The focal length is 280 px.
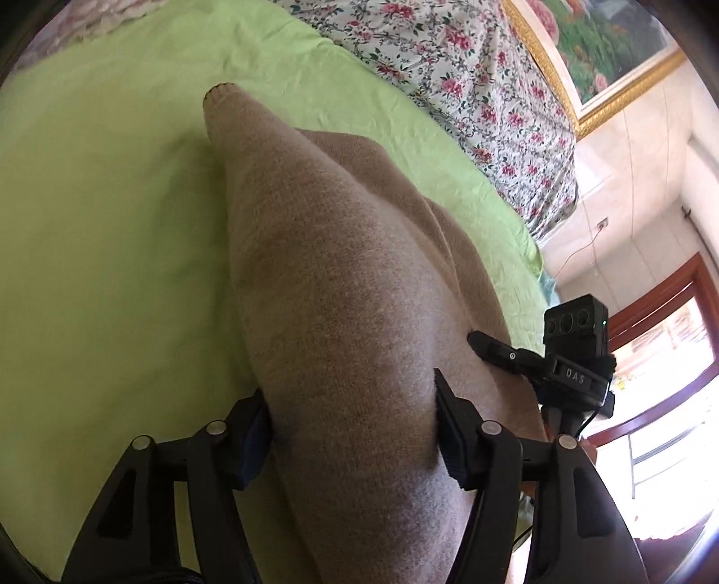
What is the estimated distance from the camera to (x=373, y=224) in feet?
0.358

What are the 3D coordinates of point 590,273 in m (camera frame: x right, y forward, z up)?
(1.751, 1.501, 0.220)

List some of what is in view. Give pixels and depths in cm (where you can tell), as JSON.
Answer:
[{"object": "window", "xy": [665, 395]}, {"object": "beige knitted garment", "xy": [342, 279], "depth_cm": 9.5}, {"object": "floral quilt", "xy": [459, 77], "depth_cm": 34.3}, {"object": "green bed sheet", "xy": [99, 216]}]

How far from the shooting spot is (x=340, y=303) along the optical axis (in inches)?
3.64

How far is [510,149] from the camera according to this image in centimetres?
50.9

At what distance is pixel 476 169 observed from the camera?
20.83 inches

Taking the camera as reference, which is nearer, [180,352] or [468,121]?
[180,352]

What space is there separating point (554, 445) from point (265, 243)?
0.406ft

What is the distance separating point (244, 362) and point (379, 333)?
0.064m

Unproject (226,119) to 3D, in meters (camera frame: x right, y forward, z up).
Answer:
(-0.076, 0.127, 0.109)

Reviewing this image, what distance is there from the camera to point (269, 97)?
0.238m

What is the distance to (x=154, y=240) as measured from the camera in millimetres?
107

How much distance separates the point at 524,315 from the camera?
47.5 cm

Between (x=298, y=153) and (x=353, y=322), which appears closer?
(x=353, y=322)

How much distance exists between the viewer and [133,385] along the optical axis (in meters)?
0.079

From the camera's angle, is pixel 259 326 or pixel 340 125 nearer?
pixel 259 326

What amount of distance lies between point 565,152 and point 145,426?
3.242 feet

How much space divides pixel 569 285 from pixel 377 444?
2256 mm
